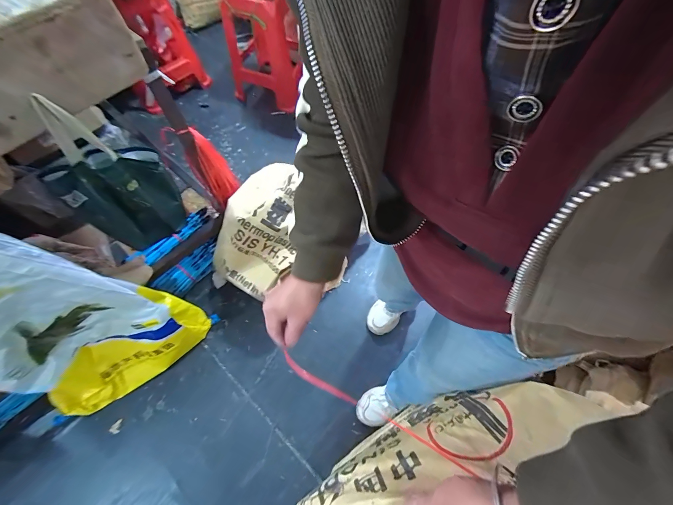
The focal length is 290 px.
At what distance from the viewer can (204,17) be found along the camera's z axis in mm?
2040

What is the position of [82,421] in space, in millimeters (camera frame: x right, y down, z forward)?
(-864, 576, 991)

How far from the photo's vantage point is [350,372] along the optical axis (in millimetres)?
1009

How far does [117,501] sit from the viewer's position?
88.4 cm

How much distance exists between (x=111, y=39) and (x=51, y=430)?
4.132 ft

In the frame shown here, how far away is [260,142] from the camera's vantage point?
1.59 m

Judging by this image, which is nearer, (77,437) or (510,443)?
(510,443)

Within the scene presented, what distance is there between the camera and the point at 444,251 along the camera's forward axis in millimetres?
265

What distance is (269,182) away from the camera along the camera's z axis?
3.414 feet

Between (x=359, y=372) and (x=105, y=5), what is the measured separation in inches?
42.92

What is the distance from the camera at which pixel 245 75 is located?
1.64 m

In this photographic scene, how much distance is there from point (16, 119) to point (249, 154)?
42.42 inches

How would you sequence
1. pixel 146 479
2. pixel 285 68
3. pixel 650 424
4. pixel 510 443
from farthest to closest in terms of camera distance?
1. pixel 285 68
2. pixel 146 479
3. pixel 510 443
4. pixel 650 424

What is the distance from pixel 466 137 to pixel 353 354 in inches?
39.04

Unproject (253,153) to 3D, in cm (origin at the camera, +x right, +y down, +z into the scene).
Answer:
(-44.1, -52.8, 155.4)

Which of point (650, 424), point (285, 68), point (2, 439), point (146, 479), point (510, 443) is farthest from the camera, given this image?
point (285, 68)

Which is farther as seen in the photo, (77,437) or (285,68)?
(285,68)

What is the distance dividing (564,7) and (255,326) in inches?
43.85

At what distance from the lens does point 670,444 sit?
0.533 ft

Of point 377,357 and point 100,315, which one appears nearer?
point 100,315

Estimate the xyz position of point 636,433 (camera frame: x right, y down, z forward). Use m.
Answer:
(0.188, 0.113, 0.182)

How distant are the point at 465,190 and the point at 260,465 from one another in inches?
41.88

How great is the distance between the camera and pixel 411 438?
39.0 centimetres
